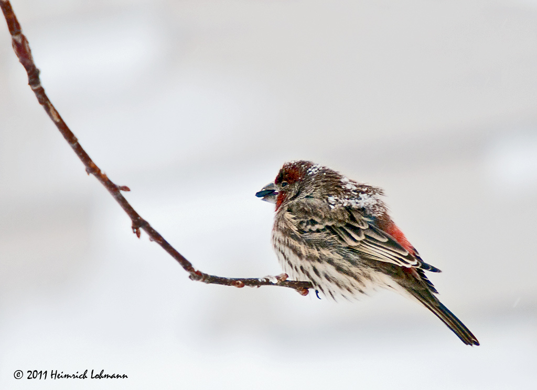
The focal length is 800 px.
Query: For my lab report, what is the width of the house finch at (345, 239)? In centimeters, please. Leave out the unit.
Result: 5.6
